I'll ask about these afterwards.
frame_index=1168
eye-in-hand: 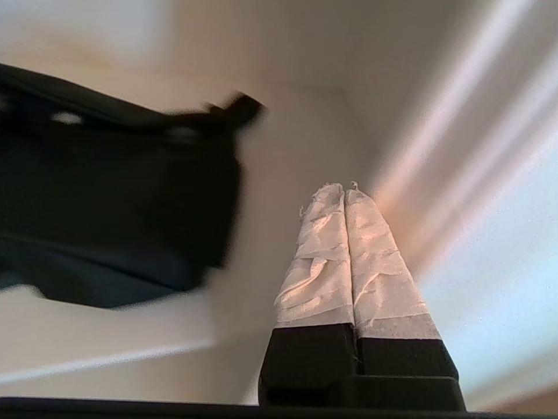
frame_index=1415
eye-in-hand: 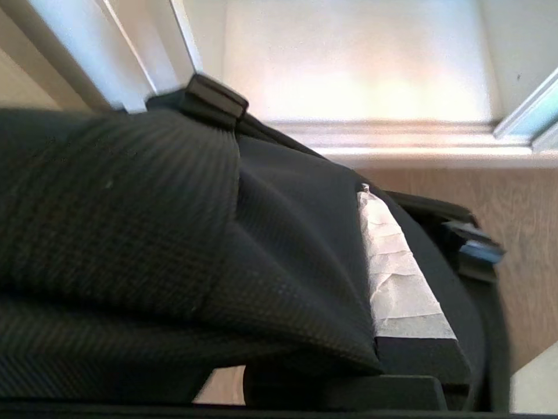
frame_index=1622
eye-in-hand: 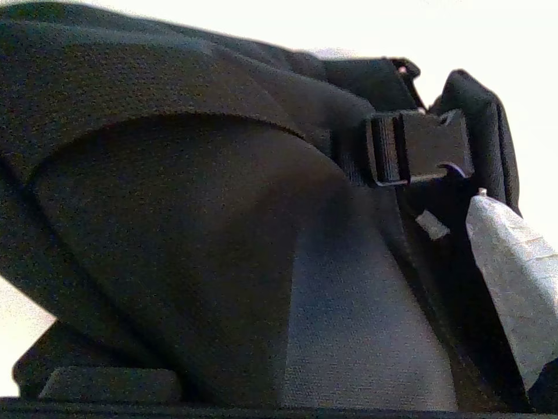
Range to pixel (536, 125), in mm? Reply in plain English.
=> In camera coordinates, pixel (536, 125) has a depth of 408 millimeters.
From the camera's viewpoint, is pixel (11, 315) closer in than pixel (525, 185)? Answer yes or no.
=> yes
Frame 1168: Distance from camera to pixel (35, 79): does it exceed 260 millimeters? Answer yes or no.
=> yes
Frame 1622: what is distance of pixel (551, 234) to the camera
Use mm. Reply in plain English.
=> Pixel (551, 234) is at a depth of 359 millimeters.
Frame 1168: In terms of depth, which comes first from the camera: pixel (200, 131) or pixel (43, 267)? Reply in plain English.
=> Of the two, pixel (200, 131) and pixel (43, 267), the one nearest the camera is pixel (43, 267).
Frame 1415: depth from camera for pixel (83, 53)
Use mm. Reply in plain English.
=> The estimated depth of pixel (83, 53) from the camera is 586 millimeters.
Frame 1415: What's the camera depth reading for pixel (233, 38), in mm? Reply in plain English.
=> The estimated depth of pixel (233, 38) from the camera is 1082 millimeters.
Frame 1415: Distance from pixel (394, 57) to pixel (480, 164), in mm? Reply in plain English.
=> Between pixel (480, 164) and pixel (394, 57), the distance is 387 millimeters.
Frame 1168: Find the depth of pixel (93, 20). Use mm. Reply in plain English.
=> As far as I can tell, pixel (93, 20) is 591 millimeters from the camera.
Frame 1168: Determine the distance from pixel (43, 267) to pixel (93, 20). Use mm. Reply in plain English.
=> The distance of pixel (43, 267) from pixel (93, 20) is about 449 millimeters.
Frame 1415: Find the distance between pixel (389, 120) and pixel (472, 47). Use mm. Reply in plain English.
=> The segment joining pixel (389, 120) and pixel (472, 47) has a length of 366 millimeters.
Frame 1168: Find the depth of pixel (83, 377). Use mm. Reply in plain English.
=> The distance from the camera to pixel (83, 377) is 337 millimeters.
